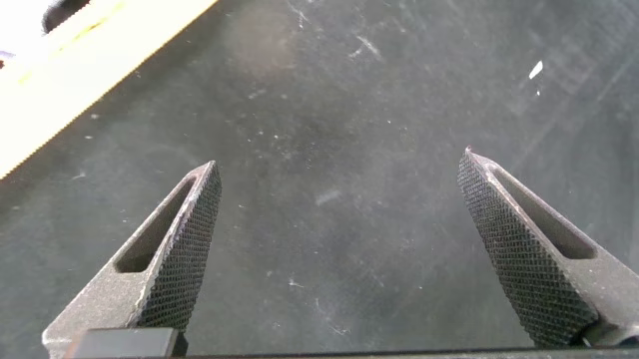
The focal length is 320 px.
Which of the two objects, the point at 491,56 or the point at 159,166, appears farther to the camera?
the point at 491,56

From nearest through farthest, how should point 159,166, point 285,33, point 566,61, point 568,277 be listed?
1. point 568,277
2. point 159,166
3. point 285,33
4. point 566,61

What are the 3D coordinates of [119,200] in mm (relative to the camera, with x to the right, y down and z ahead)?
(-147, 17, 243)

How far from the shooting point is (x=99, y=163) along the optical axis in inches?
9.78

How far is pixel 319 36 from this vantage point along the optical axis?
286 millimetres

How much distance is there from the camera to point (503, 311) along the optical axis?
25.7cm

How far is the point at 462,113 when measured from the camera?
0.29 m

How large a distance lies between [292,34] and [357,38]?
0.195 feet

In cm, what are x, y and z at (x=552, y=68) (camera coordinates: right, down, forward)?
(23.1, -10.6, 30.8)

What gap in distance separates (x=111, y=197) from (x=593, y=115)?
1.410ft

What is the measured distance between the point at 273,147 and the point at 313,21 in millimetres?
123

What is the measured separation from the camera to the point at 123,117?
0.844 ft

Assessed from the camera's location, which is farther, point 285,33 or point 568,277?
point 285,33

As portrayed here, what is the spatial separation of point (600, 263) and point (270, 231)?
203 millimetres

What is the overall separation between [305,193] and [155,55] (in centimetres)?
17.2

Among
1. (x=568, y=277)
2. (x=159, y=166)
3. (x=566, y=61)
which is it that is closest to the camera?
(x=568, y=277)

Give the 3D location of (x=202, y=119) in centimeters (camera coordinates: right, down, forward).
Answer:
(-9.0, -4.8, 26.2)

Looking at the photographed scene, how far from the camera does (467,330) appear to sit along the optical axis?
25.0cm

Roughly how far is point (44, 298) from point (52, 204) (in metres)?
0.07

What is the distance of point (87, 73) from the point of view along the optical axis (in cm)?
23.8

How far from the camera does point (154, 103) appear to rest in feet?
0.86

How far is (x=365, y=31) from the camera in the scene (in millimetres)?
292
